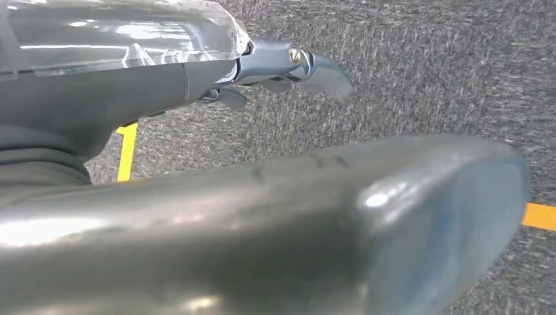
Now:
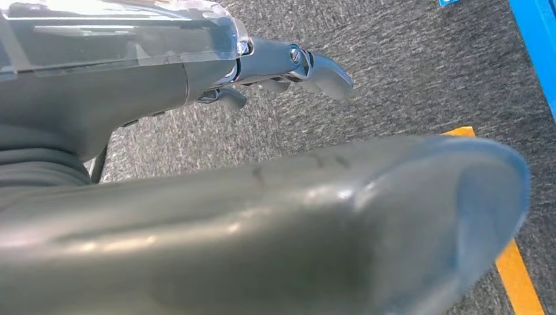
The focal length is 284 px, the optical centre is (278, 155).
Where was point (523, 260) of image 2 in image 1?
out of view
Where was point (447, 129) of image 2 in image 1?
hidden
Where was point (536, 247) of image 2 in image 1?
out of view
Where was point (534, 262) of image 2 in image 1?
out of view
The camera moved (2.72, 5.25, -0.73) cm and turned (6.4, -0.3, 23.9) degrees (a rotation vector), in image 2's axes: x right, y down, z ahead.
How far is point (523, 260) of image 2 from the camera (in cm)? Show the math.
Match in image 1: out of view, so can't triangulate
Depth by eye ≈ 24.6 cm
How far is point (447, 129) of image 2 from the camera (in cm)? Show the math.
Match in image 1: hidden, so can't triangulate
Depth by eye ≈ 26.9 cm
